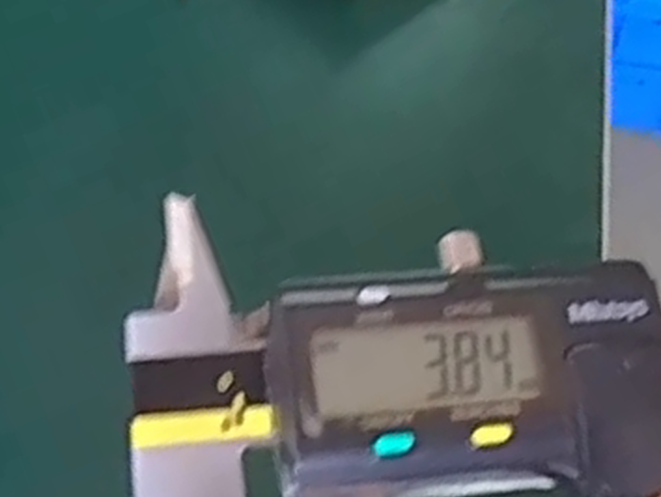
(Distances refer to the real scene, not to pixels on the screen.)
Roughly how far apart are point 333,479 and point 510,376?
3.0 centimetres

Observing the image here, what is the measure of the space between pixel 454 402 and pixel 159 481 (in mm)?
43

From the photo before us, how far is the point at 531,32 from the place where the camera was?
48.6cm

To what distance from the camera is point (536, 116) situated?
0.470m

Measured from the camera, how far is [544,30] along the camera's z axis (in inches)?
19.09

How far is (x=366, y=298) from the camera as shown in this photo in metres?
0.159

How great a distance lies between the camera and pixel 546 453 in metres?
0.157

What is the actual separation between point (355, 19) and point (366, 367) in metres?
0.387

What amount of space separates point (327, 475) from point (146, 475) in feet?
0.081

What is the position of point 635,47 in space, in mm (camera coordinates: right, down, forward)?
(360, -237, 1284)

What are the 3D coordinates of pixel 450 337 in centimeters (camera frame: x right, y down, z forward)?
(1.8, 1.3, 16.2)

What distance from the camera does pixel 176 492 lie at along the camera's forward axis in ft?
0.502

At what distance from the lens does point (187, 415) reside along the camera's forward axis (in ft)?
0.516

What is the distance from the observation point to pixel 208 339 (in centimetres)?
16.1

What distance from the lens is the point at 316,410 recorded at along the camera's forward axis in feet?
0.506

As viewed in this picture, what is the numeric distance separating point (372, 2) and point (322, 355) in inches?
15.18

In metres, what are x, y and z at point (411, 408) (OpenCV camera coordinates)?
(0.011, 0.022, 0.157)
